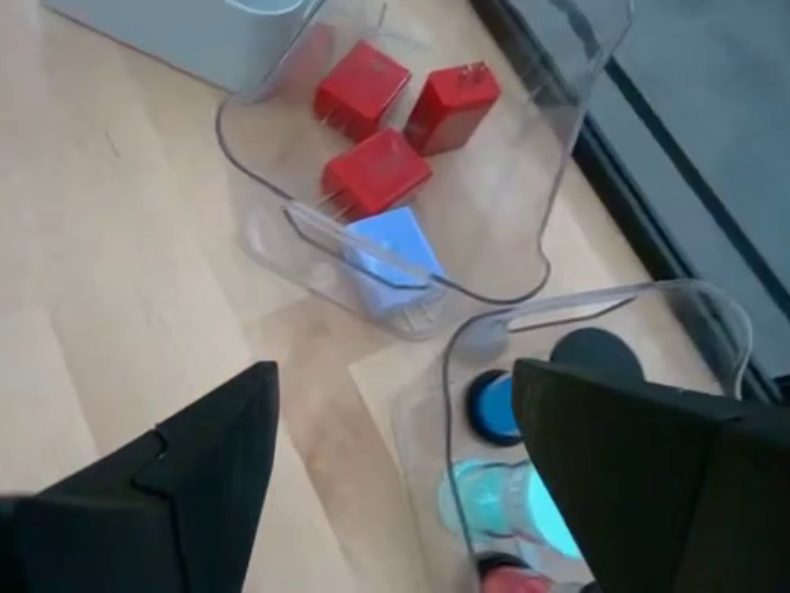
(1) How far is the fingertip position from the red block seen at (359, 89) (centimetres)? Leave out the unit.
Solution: 29.0
